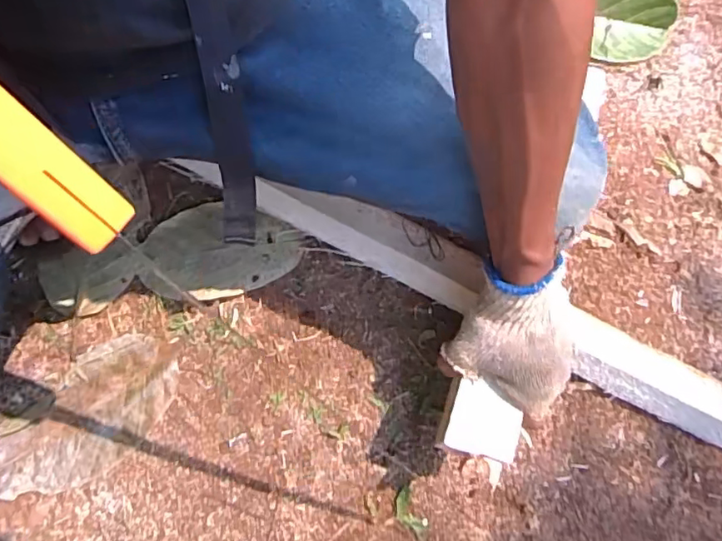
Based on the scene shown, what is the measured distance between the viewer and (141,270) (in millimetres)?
574

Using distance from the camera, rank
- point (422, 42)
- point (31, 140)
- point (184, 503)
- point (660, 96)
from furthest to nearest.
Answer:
point (660, 96), point (184, 503), point (422, 42), point (31, 140)

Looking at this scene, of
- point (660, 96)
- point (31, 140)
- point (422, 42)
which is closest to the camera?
point (31, 140)

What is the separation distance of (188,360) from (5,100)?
15.82 inches

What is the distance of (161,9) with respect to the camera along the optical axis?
0.337m

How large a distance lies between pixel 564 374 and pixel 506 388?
4.5 centimetres

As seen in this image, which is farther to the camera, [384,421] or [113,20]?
[384,421]

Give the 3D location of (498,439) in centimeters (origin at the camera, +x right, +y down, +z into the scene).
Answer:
(10.8, 13.3, 46.6)

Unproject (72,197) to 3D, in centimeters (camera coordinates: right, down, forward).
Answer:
(-10.6, -2.7, 21.1)

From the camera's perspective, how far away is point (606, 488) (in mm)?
550

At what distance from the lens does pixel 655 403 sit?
54.7 cm

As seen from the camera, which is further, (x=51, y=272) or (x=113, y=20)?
(x=51, y=272)

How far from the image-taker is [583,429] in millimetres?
564

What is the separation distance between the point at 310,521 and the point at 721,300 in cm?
45.8

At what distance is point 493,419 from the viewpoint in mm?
471

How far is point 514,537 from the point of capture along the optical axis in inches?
21.27

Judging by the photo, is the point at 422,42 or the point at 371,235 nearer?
the point at 422,42

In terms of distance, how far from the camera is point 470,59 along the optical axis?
32.4 centimetres

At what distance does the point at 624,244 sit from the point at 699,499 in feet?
0.812

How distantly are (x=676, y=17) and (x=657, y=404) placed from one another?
17.10 inches

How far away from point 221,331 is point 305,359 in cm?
8.6

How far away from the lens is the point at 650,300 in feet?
1.939

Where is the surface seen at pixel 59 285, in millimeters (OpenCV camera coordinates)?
(-294, 14, 563)
